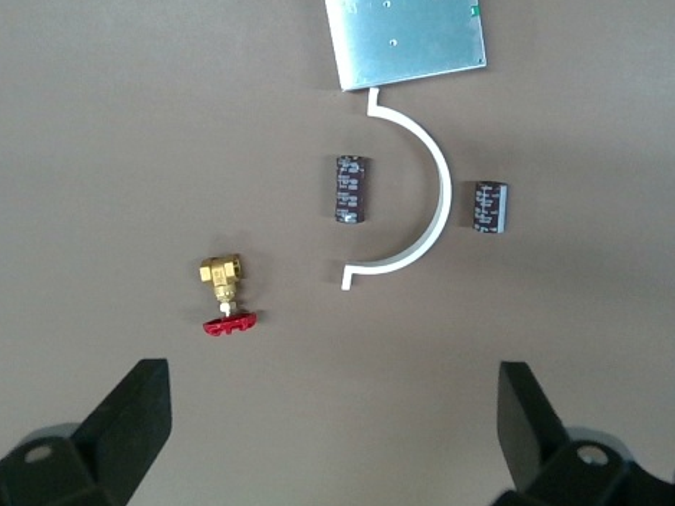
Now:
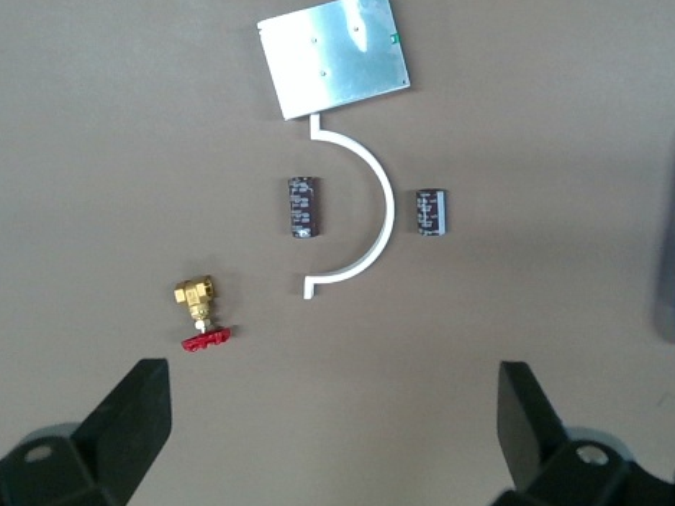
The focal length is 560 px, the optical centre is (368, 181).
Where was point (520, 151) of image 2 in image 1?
[593, 149]
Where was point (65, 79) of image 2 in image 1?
[96, 23]
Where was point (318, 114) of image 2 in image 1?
[378, 88]
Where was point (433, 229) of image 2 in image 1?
[492, 226]
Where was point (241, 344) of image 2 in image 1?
[267, 331]
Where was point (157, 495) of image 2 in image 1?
[161, 482]
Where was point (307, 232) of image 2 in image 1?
[352, 217]
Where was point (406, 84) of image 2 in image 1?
[482, 63]
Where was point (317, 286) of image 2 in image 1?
[356, 277]
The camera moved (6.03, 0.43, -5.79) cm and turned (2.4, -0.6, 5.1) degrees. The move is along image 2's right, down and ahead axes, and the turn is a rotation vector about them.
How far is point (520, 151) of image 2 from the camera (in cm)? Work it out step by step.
Same point in image 1: (593, 149)
Lens distortion: small
With the camera's turn undone = (593, 149) rotated by (-2.4, 0.6, -5.1) degrees = (597, 152)
Parallax in x = 597 - 520 = 77 px
Pixels from centre = 597 - 368 = 229 px
Depth = (focal length · move right - pixels from centre · move ahead) / parallax = (560 · 6.03 - 229 · (-5.79)) / 77 = (3376.8 - (-1325.91)) / 77 = 4702.71 / 77 = 61.1 cm
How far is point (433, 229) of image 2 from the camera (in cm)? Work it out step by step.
Same point in image 1: (492, 226)
Lens distortion: small
With the camera's turn undone = (492, 226) rotated by (-2.4, 0.6, -5.1) degrees = (503, 238)
Parallax in x = 503 - 433 = 70 px
Pixels from centre = 503 - 368 = 135 px
Depth = (focal length · move right - pixels from centre · move ahead) / parallax = (560 · 6.03 - 135 · (-5.79)) / 70 = (3376.8 - (-781.65)) / 70 = 4158.45 / 70 = 59.4 cm
